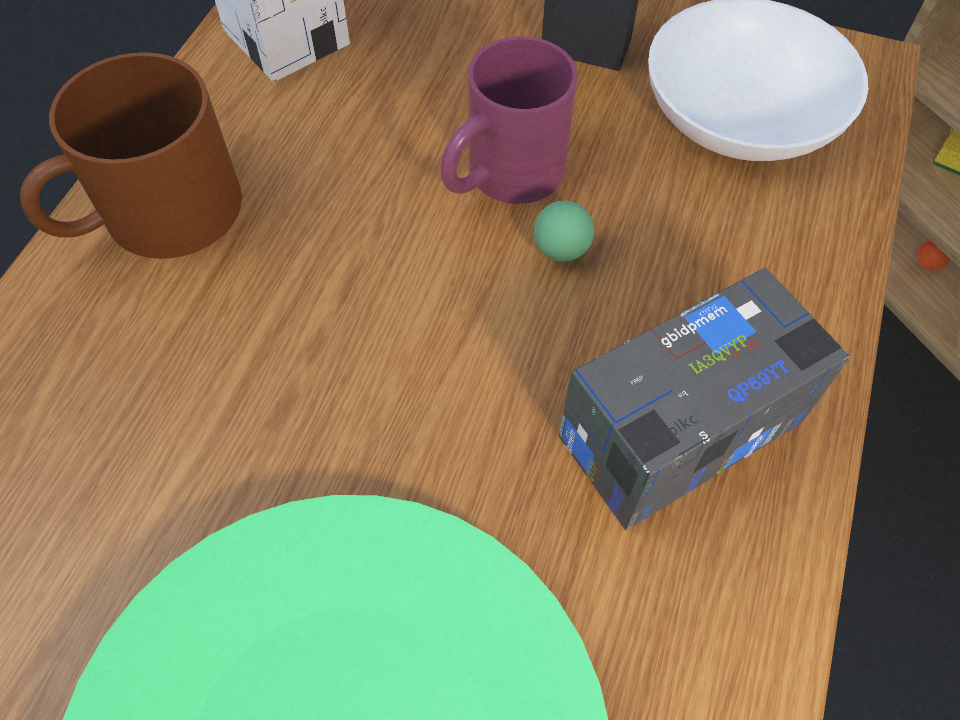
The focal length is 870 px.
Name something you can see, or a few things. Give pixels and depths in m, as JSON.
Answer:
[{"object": "bowl", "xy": [756, 78], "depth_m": 0.646}, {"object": "mug", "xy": [515, 137], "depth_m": 0.536}]

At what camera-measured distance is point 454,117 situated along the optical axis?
24.79 inches

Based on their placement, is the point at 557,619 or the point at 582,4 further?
the point at 582,4

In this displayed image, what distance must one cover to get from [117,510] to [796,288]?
428 mm

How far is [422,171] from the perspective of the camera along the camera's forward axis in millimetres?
603

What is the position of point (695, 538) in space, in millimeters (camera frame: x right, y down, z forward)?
(117, 97, 471)

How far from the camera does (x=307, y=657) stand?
17.09 inches

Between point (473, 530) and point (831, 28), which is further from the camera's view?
point (831, 28)

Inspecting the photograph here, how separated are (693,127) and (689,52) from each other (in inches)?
4.10

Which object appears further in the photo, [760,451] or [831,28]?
[831,28]

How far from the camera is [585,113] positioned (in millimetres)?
632

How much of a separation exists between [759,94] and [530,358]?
283 mm

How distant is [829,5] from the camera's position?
2.035 meters

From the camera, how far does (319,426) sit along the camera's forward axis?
50.4 centimetres

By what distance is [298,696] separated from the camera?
425 mm

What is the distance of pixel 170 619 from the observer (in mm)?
430

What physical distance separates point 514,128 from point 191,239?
0.217 metres

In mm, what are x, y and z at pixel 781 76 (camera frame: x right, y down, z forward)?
(223, -210, 643)
